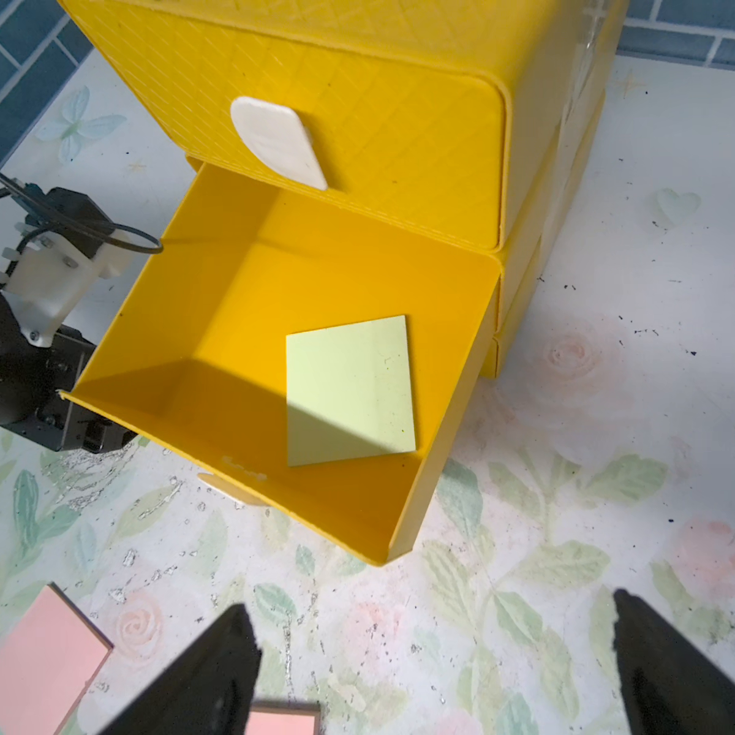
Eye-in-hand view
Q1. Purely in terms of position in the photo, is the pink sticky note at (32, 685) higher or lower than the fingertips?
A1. lower

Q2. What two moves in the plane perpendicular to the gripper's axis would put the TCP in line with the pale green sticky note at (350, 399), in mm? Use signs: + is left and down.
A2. 45, 29

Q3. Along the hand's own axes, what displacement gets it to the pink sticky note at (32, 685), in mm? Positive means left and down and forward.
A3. 284, 226, 109

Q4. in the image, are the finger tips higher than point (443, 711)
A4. yes

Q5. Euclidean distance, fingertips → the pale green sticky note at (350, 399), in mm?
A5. 158

